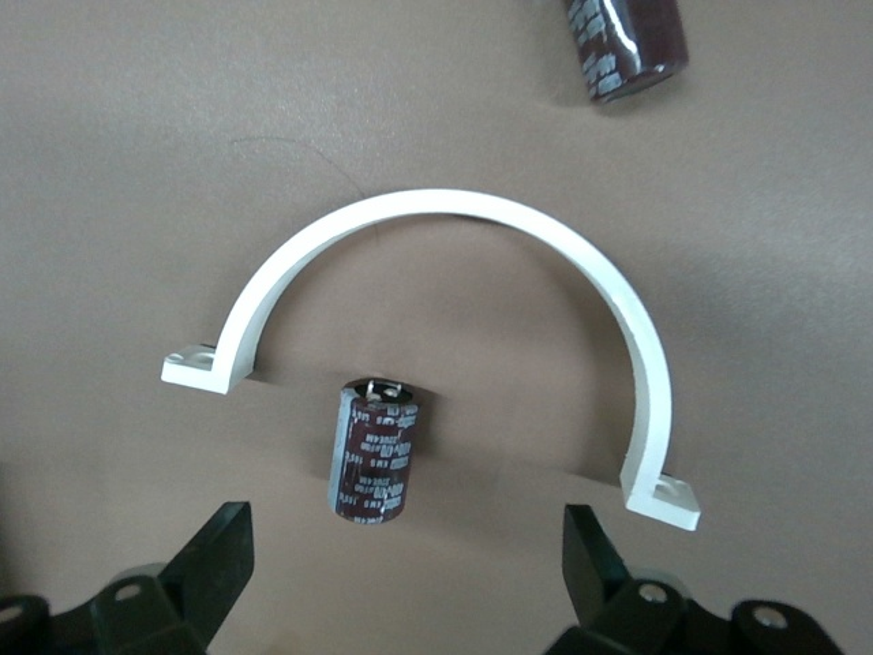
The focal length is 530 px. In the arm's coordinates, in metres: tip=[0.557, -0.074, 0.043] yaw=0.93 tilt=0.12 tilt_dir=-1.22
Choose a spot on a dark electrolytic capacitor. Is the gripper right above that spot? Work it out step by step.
Dark electrolytic capacitor: at (375, 450)
Going straight down, the gripper lands at: (423, 463)
Gap right in the image ~ -0.013 m
Gap up in the image ~ 0.018 m
Image right, in the arm's axes = (cos(yaw), sin(yaw)) = (cos(0.93), sin(0.93)) = (0.598, 0.802)
Image up, in the arm's axes = (-sin(yaw), cos(yaw)) = (-0.802, 0.598)
Move = gap right * image right + gap up * image up = -0.013 * (0.598, 0.802) + 0.018 * (-0.802, 0.598) = (-0.022, 0.000) m
New position = tip + move = (0.557, -0.074) + (-0.022, 0.000) = (0.535, -0.074) m
Length of the move = sqrt((-0.022)**2 + 0.000**2) = 0.022 m
Lined up (within 0.02 m)? 0.022 >= 0.02, so no
